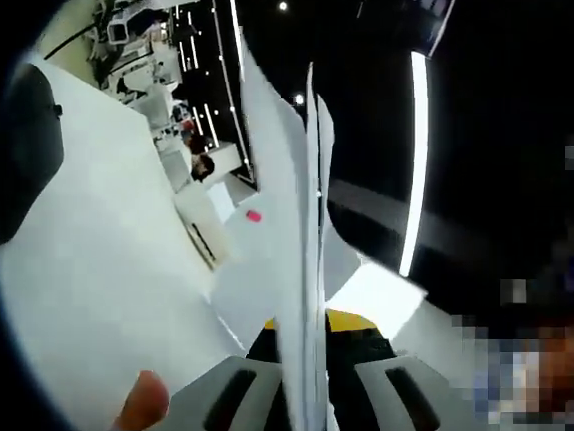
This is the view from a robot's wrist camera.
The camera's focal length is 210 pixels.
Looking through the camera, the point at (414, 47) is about 0.39m away.
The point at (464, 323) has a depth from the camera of 1.83m.
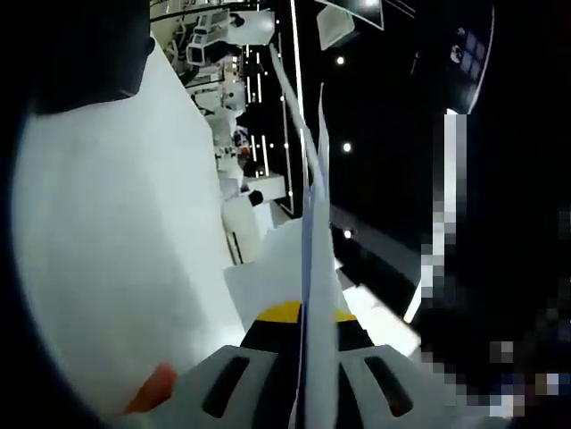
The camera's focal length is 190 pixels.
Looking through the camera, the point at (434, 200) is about 1.93m away.
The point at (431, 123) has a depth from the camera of 1.65m.
